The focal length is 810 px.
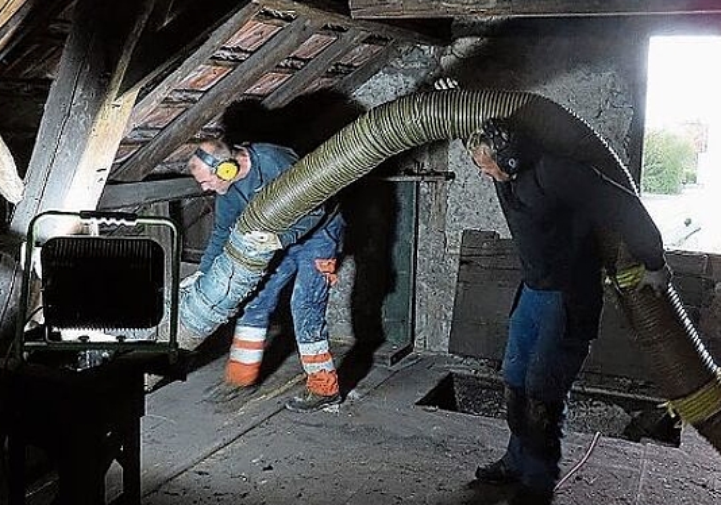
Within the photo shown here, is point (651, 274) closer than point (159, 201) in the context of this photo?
Yes

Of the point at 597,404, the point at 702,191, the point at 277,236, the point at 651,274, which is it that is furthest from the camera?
the point at 702,191

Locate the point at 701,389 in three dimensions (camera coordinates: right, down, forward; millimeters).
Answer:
(1102, 443, 2632)

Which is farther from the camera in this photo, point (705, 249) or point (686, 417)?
point (705, 249)

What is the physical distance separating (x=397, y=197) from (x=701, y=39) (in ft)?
5.72

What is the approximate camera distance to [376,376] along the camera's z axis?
4149 mm

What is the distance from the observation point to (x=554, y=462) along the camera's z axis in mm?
2805

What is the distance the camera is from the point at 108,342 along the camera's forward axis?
6.13ft

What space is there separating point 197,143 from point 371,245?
118 cm

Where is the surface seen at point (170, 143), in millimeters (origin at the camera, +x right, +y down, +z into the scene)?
(-859, -492, 3672)

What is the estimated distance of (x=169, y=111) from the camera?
11.5 ft

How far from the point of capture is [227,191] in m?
3.56

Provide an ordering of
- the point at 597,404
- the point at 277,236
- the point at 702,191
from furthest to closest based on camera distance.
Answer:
the point at 702,191 → the point at 597,404 → the point at 277,236

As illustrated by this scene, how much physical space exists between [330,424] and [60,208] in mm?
1673

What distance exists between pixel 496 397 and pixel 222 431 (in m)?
1.51

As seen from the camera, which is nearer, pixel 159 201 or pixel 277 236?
pixel 277 236

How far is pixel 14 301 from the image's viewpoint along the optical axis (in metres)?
2.41

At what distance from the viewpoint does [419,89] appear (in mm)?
4463

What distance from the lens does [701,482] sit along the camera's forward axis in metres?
3.00

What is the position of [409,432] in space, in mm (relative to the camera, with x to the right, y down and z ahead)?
(207, 759, 3421)

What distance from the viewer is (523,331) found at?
2814mm

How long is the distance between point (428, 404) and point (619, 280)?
5.01ft

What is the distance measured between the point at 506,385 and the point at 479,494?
40cm
